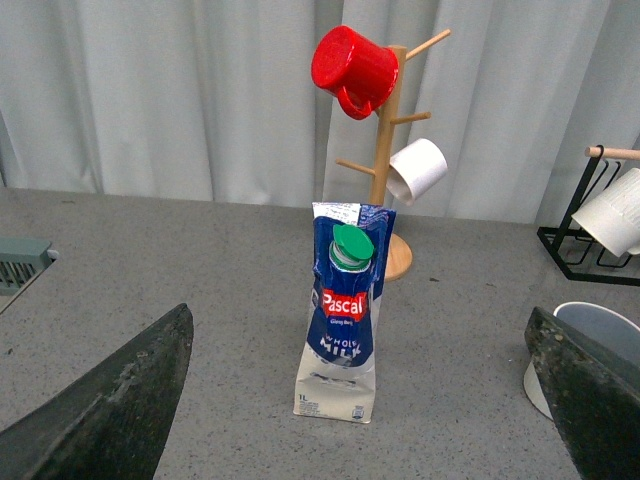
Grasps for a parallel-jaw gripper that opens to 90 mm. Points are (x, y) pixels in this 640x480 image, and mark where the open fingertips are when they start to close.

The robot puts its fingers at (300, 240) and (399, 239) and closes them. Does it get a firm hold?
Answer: Yes

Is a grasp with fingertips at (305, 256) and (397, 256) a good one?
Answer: Yes

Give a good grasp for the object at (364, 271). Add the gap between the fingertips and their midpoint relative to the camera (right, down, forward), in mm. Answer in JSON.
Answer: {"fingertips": [[296, 256], [401, 268]], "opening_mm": 78, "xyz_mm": [21, 12, 295]}

